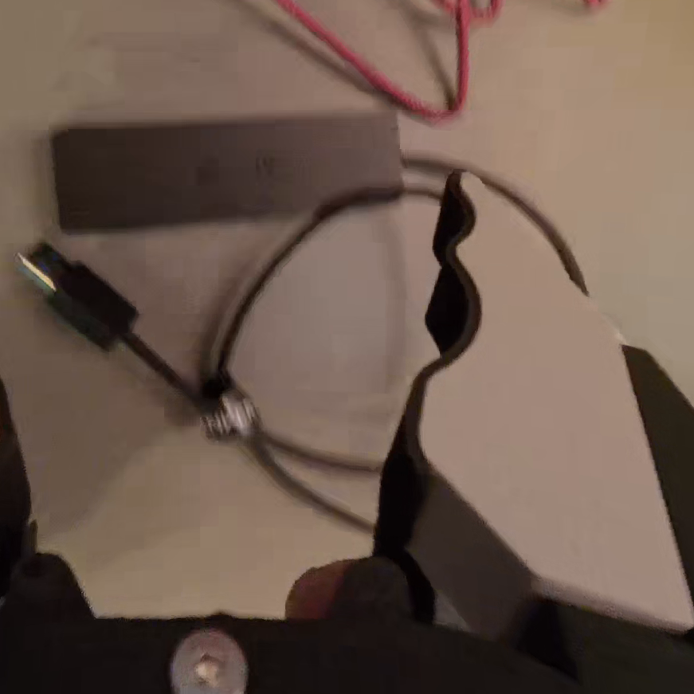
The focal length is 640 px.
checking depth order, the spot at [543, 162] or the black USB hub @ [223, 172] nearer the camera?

The black USB hub @ [223, 172]

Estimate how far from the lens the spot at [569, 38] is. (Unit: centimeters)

About 23.1 cm

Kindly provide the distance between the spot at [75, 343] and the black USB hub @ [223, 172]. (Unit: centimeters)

About 7.0 cm

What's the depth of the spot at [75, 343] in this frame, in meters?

About 0.186 m

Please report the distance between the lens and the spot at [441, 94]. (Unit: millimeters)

About 217 mm

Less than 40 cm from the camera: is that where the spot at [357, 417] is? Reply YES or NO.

YES

